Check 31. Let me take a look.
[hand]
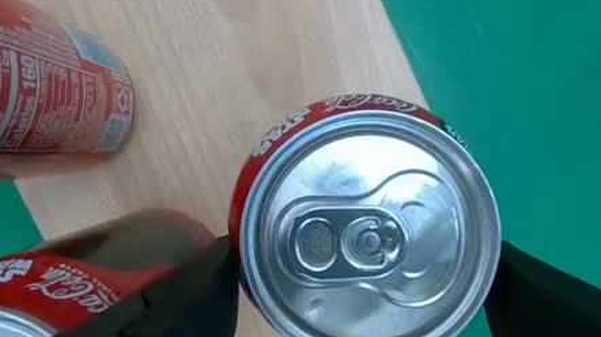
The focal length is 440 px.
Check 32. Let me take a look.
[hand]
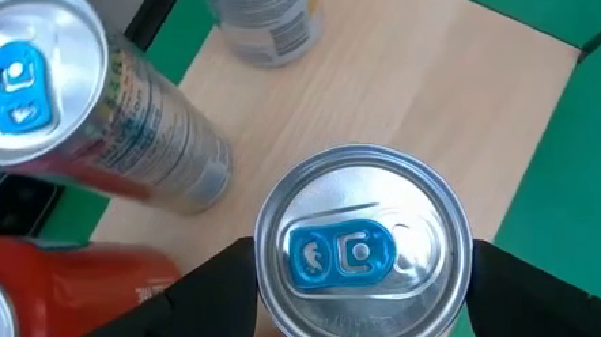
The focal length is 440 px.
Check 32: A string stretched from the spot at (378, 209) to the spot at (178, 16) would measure 25.0 cm.
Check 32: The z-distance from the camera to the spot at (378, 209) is 10.8 cm.
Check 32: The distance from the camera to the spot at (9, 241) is 13.7 cm.
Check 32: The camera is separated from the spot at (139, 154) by 14.5 cm.
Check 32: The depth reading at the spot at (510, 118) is 24.5 cm.
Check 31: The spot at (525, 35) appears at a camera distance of 25.2 cm.
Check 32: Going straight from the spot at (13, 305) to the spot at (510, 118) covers 24.1 cm.
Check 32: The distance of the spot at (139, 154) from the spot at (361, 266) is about 8.3 cm.
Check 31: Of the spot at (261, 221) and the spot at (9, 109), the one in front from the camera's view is the spot at (261, 221).
